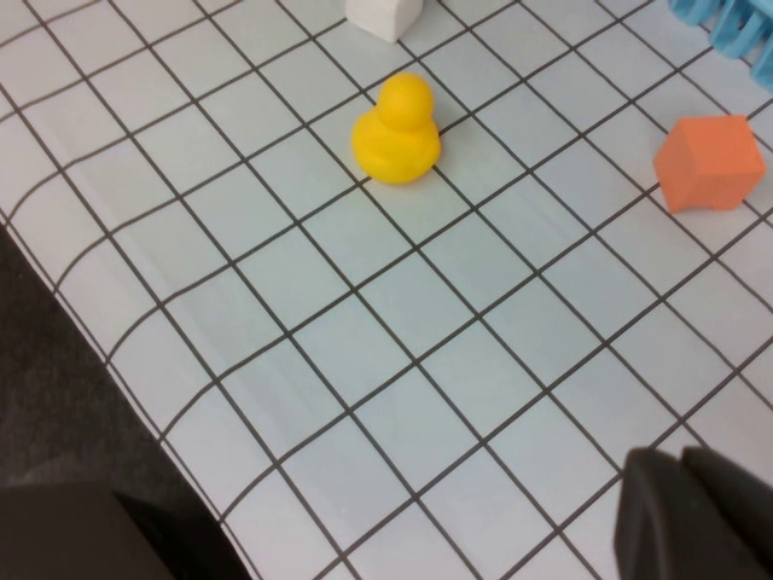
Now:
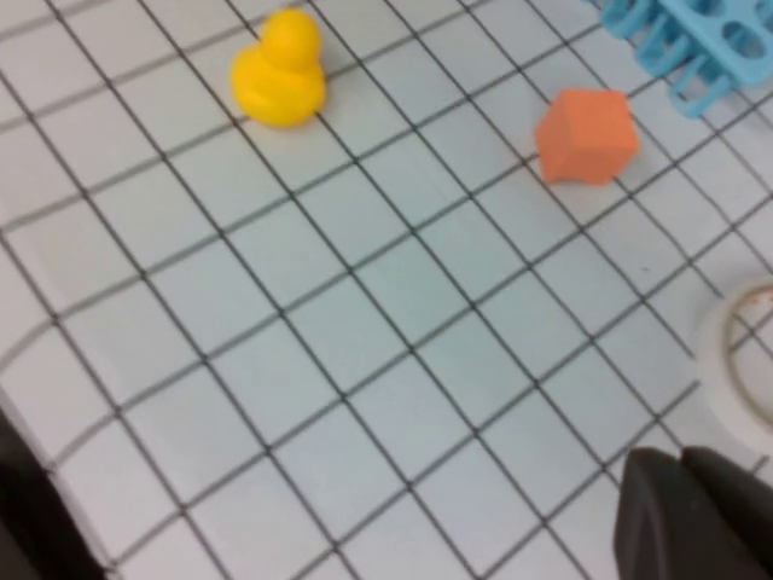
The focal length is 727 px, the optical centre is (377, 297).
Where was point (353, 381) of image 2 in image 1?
[491, 425]
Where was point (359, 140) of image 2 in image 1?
[476, 188]
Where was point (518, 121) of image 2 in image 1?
[635, 153]
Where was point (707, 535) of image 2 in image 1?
on the gripper
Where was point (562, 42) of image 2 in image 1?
[673, 70]
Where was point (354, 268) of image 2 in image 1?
[482, 314]
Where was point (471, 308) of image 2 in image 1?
[604, 346]
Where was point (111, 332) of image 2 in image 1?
[263, 390]
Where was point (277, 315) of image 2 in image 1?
[411, 365]
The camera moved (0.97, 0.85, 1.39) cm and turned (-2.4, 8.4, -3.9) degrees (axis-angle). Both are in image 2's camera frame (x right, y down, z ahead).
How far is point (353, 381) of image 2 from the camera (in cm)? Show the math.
In image 1: (491, 425)
Lens distortion: small
Without the rotation = (491, 425) rotated by (2.4, -8.4, 3.9) degrees = (375, 396)
Disparity in x = 375 − 353 = 22 px
Pixels from centre = 375 − 377 = -2 px
Depth = (focal length × move right − pixels from centre × move ahead) / disparity = (727 × 0.97 − (-2) × 1.39) / 22 = (705.19 − (-2.78)) / 22 = 707.97 / 22 = 32.2 cm
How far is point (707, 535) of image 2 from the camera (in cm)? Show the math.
In image 1: it moves with the camera, so can't triangulate
Estimated depth ≈ 8.6 cm
